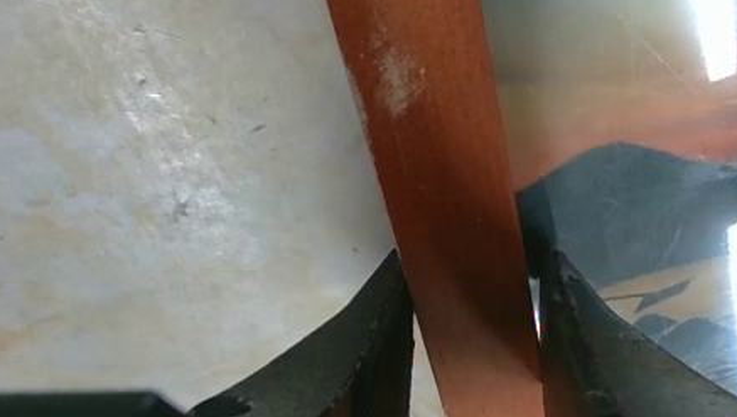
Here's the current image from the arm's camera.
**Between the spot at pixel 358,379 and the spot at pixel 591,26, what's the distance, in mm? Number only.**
78

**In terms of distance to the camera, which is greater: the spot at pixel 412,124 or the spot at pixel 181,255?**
spot at pixel 181,255

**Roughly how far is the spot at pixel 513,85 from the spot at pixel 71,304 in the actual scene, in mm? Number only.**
98

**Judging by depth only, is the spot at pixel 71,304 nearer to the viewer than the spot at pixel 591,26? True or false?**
false

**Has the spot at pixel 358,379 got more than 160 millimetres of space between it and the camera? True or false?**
false

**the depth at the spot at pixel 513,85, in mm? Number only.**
132

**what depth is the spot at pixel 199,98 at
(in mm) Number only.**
133

